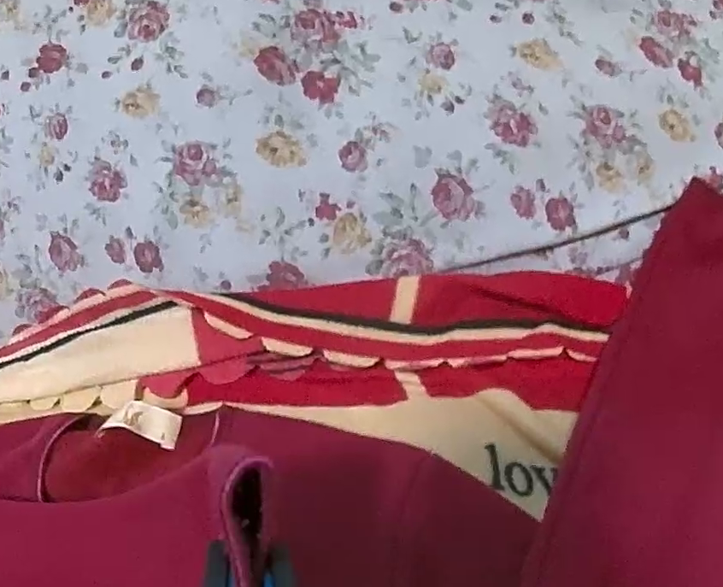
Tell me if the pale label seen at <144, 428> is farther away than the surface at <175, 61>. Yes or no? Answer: No
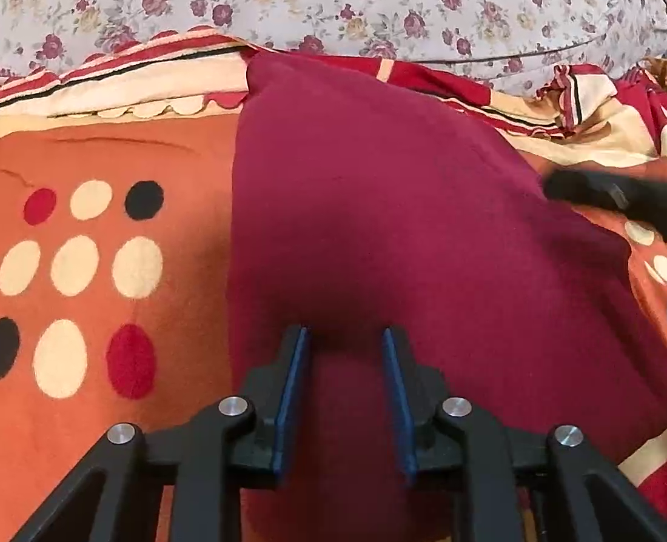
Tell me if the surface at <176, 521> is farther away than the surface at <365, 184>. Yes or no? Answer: No
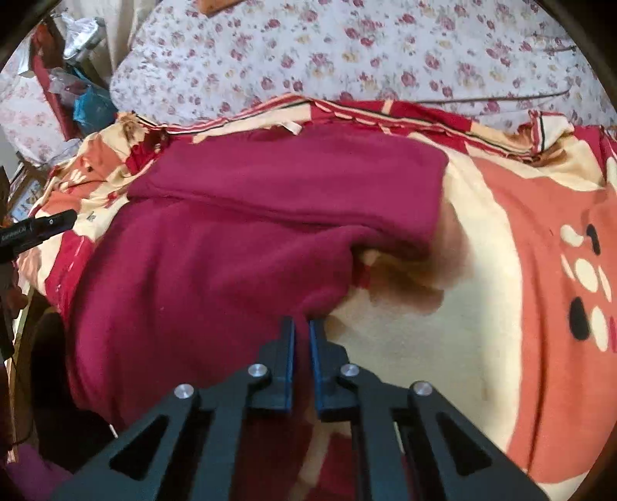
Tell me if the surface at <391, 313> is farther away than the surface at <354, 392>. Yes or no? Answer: Yes
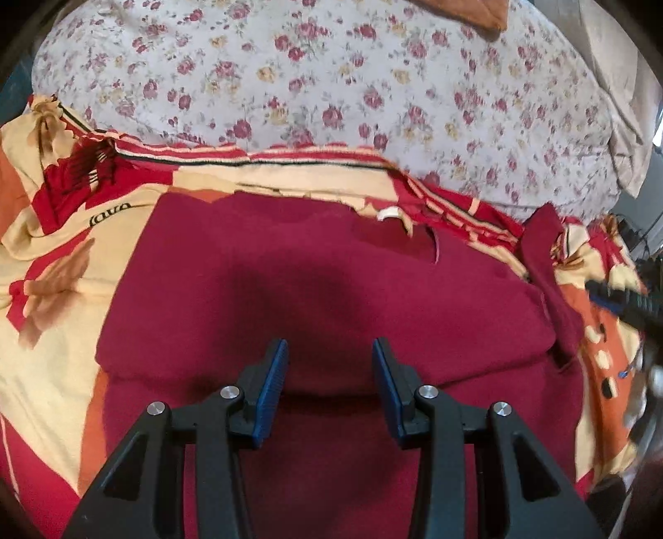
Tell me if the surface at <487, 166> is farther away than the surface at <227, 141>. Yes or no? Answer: Yes
